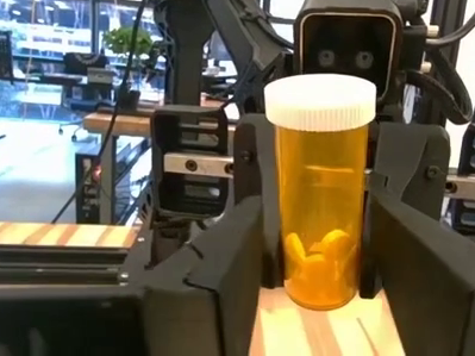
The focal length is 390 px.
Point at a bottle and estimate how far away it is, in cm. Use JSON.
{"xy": [318, 105], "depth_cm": 8.4}
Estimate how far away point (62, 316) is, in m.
0.036
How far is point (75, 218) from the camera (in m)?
2.382
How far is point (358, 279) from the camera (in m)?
0.108
